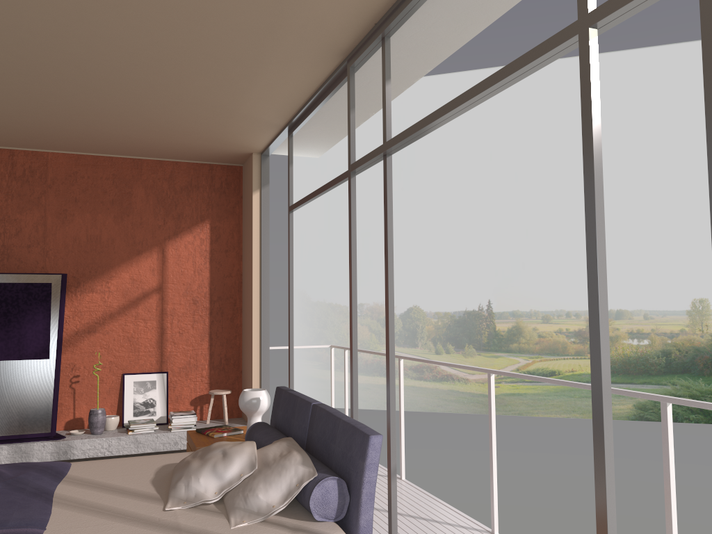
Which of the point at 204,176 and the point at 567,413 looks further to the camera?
the point at 567,413

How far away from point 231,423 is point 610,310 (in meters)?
17.6

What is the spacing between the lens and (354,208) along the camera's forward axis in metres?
4.05

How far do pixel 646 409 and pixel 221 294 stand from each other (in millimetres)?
18103

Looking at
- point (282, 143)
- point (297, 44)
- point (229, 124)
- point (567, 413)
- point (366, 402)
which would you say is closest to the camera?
point (297, 44)

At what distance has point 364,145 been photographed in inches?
955

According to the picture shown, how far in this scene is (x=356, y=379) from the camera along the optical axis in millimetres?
3974

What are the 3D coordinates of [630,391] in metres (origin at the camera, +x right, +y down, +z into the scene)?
(1.25, 0.57, 2.81)

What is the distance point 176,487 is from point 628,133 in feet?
71.0

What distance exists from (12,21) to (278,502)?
10.1 feet

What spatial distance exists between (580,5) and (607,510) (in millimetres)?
1620

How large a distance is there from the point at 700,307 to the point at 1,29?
70.3ft

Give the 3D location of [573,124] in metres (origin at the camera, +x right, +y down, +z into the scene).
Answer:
(7.68, -5.05, 21.80)

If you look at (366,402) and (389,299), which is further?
(366,402)

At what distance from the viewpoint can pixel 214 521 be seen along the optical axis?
264 centimetres

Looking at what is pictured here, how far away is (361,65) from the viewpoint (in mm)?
4076

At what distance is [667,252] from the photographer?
67.5 feet

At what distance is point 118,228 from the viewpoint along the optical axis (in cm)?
661

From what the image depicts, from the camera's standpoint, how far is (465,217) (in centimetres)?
2280

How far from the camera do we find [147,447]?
603 centimetres

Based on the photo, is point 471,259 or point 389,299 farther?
point 471,259

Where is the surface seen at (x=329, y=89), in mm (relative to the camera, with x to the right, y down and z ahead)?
(-201, -1333, 4628)

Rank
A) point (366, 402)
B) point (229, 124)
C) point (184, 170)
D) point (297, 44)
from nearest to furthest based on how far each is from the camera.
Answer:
1. point (297, 44)
2. point (229, 124)
3. point (184, 170)
4. point (366, 402)
